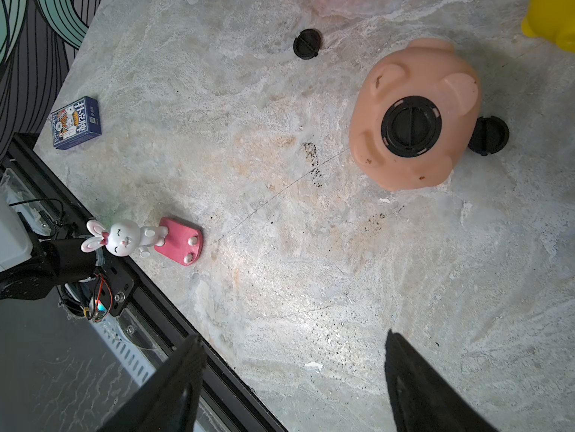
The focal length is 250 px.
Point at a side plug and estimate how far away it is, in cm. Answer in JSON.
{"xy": [488, 135], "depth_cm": 25.9}
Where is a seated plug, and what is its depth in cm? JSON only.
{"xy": [411, 126], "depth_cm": 20.0}
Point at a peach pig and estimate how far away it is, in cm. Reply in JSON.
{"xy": [424, 172], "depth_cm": 20.1}
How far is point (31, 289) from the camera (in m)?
0.328
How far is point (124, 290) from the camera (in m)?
0.390
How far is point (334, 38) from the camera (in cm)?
32.0
